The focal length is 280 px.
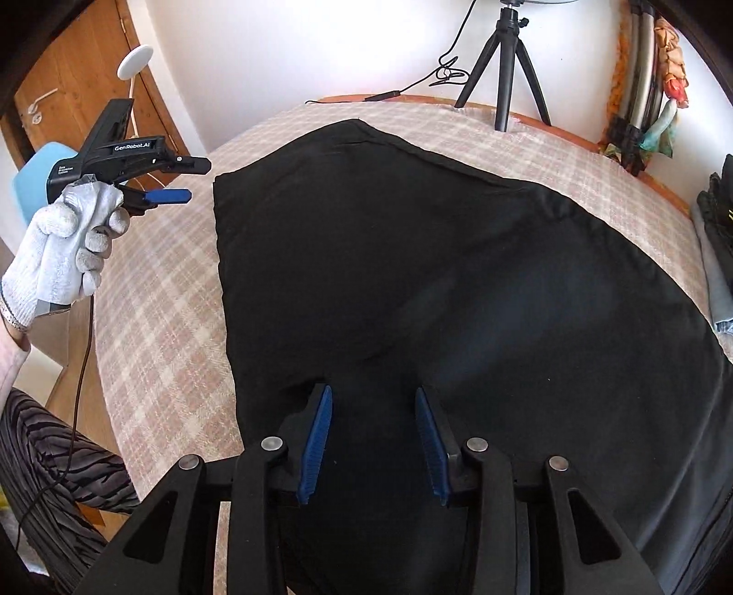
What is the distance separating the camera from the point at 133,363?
0.538ft

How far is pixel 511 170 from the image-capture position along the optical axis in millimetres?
218

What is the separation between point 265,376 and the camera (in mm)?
132

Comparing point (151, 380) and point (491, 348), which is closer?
point (491, 348)

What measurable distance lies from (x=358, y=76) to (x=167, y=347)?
0.64 metres

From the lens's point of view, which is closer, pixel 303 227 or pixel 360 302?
pixel 360 302

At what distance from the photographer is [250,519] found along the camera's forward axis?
0.05m

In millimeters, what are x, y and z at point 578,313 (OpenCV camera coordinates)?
(111, -1, 118)

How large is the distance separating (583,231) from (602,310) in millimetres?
63

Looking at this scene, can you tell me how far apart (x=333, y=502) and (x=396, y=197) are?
0.19 m

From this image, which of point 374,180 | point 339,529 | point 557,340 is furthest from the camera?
point 374,180

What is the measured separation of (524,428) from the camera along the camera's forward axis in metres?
0.10

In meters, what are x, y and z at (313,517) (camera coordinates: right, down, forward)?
(-0.023, 0.085, 0.094)

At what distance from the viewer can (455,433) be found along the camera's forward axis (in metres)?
0.08

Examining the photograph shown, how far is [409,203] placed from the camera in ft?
0.61

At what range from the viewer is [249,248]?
19.0 centimetres

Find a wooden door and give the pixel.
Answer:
(83,83)

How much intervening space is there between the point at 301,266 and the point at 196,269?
0.11m
